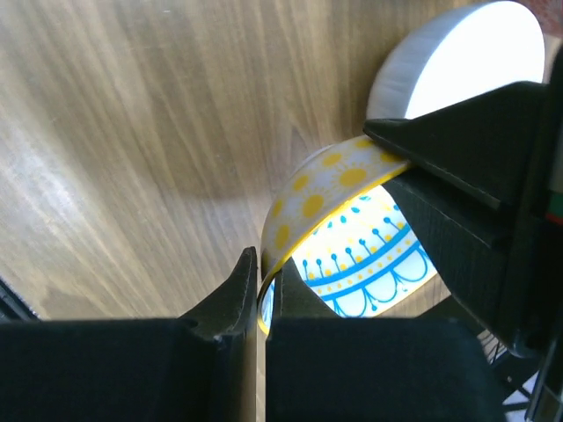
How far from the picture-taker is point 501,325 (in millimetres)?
78

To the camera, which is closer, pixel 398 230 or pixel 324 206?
pixel 324 206

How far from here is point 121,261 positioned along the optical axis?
208 mm

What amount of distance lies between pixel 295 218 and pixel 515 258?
67 millimetres

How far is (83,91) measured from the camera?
16.1cm

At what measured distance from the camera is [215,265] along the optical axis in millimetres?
242

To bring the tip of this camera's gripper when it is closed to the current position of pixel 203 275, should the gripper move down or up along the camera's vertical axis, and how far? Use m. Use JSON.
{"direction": "down", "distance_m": 0.024}

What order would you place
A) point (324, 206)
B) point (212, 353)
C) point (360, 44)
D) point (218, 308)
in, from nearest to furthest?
point (212, 353)
point (218, 308)
point (324, 206)
point (360, 44)

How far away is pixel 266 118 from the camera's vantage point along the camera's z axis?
0.21 metres

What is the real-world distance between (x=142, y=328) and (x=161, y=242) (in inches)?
7.53

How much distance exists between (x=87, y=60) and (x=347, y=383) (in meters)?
0.18

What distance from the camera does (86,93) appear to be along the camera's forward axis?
6.39 inches

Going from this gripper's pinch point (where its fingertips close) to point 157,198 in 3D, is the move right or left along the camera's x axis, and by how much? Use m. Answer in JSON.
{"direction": "left", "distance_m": 0.067}

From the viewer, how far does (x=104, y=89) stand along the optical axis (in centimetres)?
16.5

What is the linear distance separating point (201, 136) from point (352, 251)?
0.354 feet

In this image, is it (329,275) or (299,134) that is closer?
(329,275)

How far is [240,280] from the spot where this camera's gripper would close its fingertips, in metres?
0.04

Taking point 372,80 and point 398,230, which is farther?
point 372,80

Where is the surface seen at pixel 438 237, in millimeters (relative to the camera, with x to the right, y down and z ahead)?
(42, 7, 94)

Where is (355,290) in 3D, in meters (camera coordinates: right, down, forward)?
(0.039, 0.043, 0.189)

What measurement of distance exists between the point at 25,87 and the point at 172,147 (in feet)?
0.23

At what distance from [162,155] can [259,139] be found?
0.193 ft

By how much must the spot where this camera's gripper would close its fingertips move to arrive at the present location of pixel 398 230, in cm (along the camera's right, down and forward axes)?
(7.1, -0.9, 4.7)

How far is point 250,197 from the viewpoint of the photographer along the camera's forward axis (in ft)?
0.76

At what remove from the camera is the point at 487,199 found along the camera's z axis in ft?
0.25

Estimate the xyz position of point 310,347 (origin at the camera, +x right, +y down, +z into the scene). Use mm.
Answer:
(2, 13, 32)

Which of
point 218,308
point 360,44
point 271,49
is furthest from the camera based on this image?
point 360,44
